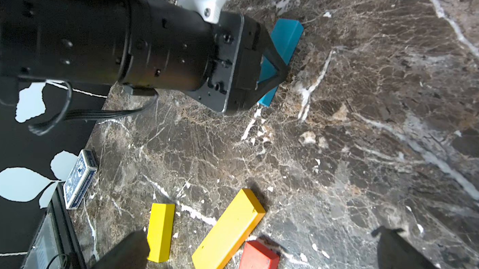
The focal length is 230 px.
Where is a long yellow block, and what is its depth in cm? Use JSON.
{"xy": [235, 225], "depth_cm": 21.7}
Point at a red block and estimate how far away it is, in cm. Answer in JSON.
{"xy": [259, 261], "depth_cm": 19.3}
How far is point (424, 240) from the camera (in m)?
0.148
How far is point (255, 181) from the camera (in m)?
0.235
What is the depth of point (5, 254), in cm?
52.3
